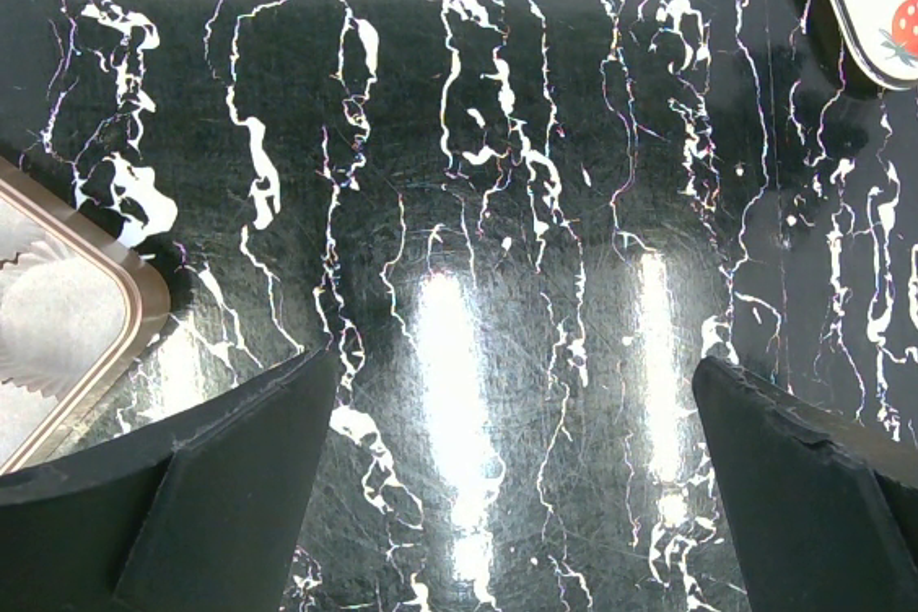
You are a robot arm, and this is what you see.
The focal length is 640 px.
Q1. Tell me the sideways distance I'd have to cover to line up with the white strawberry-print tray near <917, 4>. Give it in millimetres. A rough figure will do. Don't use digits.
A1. right by two hundred sixty-seven millimetres

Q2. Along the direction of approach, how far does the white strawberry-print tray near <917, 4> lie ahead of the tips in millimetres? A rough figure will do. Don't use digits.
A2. three hundred forty-one millimetres

